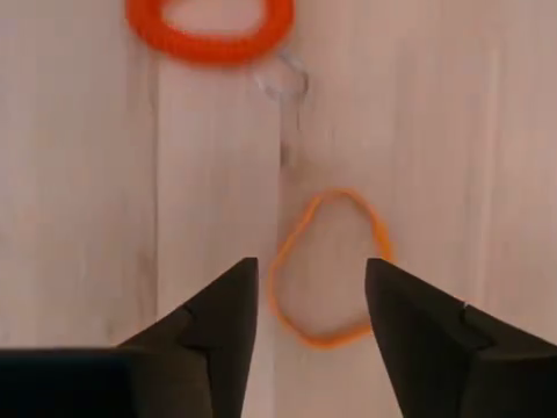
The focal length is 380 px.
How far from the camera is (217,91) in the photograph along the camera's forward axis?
0.14 m

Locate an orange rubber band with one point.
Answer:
(320,269)

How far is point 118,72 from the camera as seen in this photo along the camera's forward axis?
5.25 inches

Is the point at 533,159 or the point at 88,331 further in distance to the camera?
the point at 533,159

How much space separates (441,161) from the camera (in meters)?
0.15

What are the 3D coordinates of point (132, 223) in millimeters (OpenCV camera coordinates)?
(-53, 5, 138)

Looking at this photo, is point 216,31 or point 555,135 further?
point 555,135

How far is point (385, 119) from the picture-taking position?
14.8 cm

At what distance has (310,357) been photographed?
0.15 meters

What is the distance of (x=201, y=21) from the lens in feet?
0.44

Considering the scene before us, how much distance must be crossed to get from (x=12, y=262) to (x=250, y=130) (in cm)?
9.8

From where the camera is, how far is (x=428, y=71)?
0.491ft

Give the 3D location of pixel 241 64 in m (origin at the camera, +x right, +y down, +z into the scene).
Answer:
(-0.013, -0.053, 0.138)

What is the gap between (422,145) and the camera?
15.1 cm

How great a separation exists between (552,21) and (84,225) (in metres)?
0.20

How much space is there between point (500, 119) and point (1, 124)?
190 mm

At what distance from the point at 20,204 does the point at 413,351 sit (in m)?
0.14

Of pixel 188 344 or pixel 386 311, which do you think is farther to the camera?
pixel 386 311
